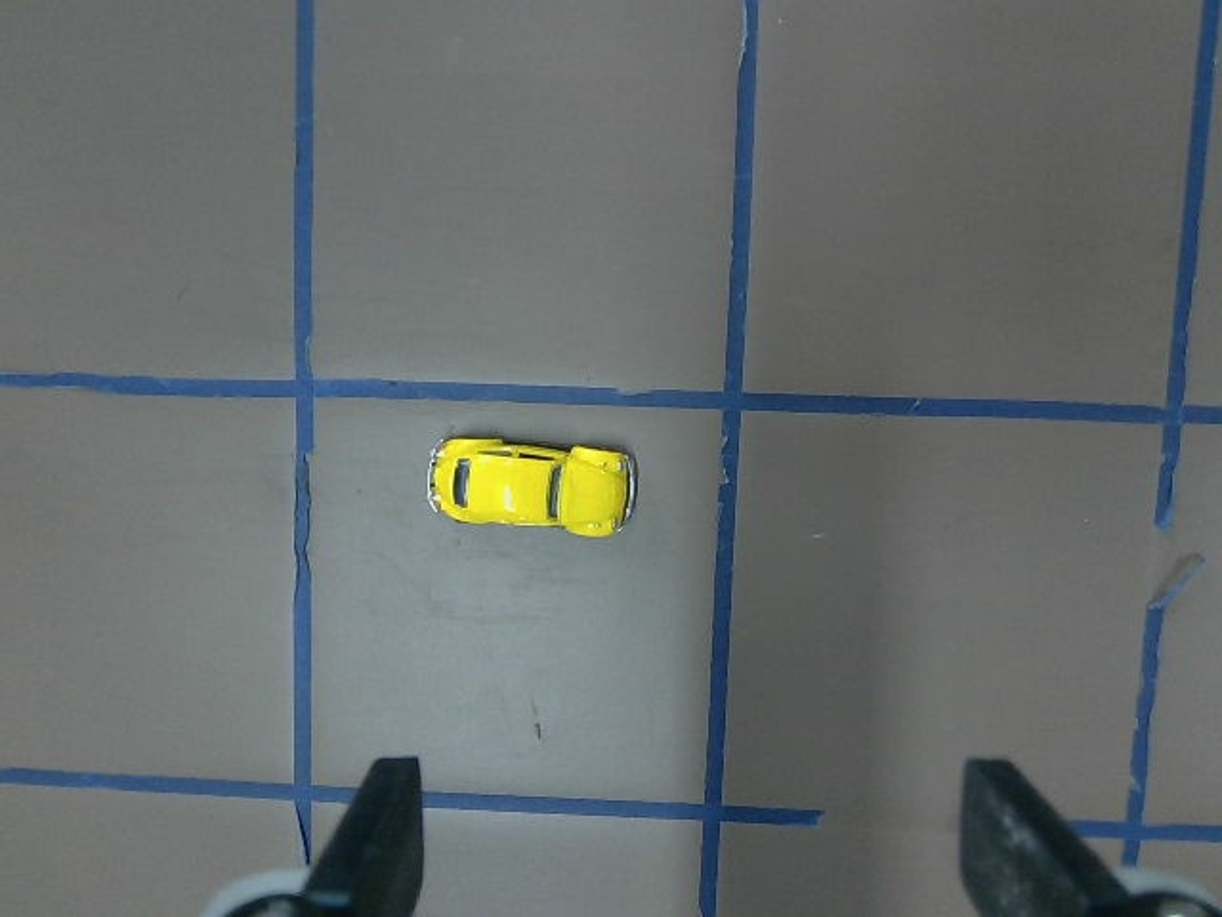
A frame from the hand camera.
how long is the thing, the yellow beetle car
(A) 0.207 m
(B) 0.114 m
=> B
